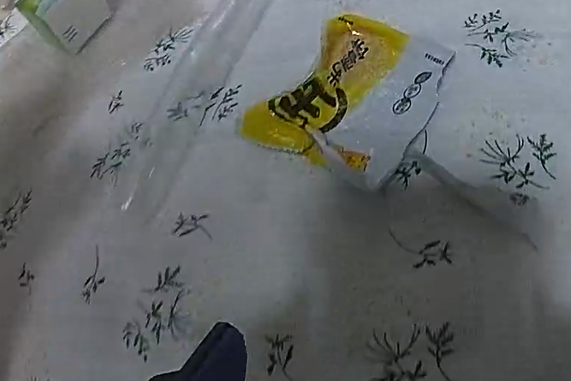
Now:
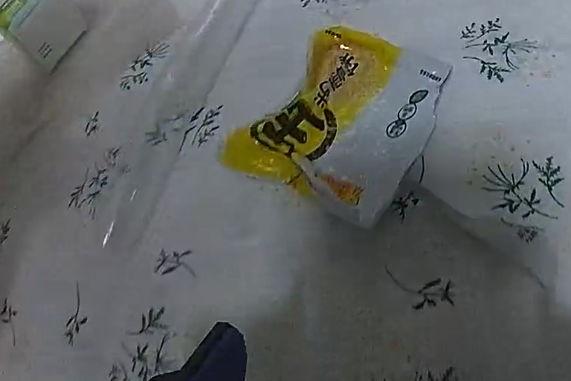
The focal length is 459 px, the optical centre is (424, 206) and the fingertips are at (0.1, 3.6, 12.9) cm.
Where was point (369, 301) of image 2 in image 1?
[373, 259]
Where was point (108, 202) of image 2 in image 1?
[130, 171]
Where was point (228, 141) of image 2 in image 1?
[246, 115]
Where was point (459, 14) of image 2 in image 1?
[463, 6]
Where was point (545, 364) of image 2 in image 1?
[537, 322]
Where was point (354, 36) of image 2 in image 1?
[365, 24]
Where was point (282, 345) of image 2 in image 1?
[290, 301]
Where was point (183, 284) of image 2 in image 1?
[199, 245]
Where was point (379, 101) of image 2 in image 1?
[387, 81]
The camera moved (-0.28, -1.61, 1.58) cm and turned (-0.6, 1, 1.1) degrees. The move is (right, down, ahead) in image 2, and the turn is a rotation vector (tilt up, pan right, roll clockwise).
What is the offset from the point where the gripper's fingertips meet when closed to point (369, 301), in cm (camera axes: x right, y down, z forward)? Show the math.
In image 1: (373, 259)
Lens distortion: small
With the camera's turn undone = (373, 259) rotated by (0.6, -1, -1.1) degrees = (366, 255)
Parallax in y = 255 - 301 = -46 px
Pixels from centre = 255 - 206 = 49 px
Depth = (focal length · move down - pixels from centre · move ahead) / parallax = (459 · (-1.61) - 49 · 1.58) / (-46) = (-738.99 - 77.42) / (-46) = -816.41 / (-46) = 17.7 cm
Right of the camera = (x - centre x) · depth / focal length = (369 - 424) · 17.7 / 459 = -2.1 cm
Down from the camera = (y - centre y) · depth / focal length = (301 - 206) · 17.7 / 459 = 3.7 cm
From the fingertips = (right, down, depth) - fingertips = (-2.1, 3.7, 17.7) - (0.1, 3.6, 12.9) = (-2.2, 0.1, 4.8) cm
Would closing now pinch that exact spot? no
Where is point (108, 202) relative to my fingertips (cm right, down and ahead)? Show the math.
In image 1: (130, 171)
Lens distortion: too large to triangulate
Depth ≈ 19.7 cm
Right of the camera ≈ -16.4 cm
Down from the camera ≈ -0.2 cm
From the fingertips = (right, down, depth) - fingertips = (-16.4, -0.2, 19.7) - (0.1, 3.6, 12.9) = (-16.5, -3.8, 6.8) cm
Would closing now pinch that exact spot? no
